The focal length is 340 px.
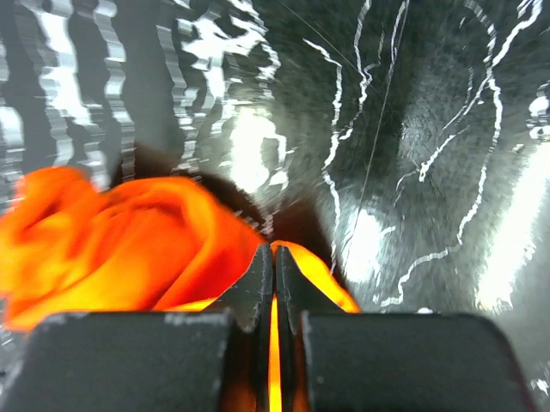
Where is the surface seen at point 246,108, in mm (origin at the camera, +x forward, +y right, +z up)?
(188, -18, 57)

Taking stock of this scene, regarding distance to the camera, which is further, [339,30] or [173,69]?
[173,69]

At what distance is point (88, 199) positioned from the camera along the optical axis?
0.606 feet

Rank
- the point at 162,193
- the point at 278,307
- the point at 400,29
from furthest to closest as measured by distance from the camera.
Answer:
the point at 162,193 > the point at 400,29 > the point at 278,307

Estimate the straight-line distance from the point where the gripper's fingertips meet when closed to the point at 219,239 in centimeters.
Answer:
5.2

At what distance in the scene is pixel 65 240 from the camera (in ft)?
0.553

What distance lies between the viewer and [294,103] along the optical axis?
0.180 m

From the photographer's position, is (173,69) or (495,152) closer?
(495,152)

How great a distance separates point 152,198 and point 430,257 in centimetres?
16.7

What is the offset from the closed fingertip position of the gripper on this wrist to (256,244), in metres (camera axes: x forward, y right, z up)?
(0.060, -0.012, -0.002)

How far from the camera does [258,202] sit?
8.19 inches

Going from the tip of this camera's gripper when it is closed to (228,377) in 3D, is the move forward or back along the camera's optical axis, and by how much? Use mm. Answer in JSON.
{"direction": "back", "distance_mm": 111}

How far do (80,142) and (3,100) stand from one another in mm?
61

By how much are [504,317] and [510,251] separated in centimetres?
4.5

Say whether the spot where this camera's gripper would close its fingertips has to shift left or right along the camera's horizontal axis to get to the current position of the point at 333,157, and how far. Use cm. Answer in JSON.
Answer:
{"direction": "right", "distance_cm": 3.2}

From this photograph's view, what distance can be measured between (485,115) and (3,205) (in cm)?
33.8

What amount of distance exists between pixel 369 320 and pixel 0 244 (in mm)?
194

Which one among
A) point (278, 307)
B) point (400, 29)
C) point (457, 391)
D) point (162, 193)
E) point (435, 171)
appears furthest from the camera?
point (162, 193)

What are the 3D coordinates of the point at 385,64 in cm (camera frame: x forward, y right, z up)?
(16.3, 5.2, 7.1)

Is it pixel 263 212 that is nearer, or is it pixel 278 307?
pixel 278 307

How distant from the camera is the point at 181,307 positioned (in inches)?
7.10

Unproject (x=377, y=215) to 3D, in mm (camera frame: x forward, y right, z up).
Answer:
(193, 57, -4)

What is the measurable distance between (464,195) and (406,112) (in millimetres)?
54

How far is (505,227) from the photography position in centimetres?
17.8

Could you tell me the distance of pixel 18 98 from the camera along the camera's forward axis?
22.2cm

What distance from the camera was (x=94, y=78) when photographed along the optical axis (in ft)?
0.666

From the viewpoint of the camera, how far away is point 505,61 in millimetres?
151
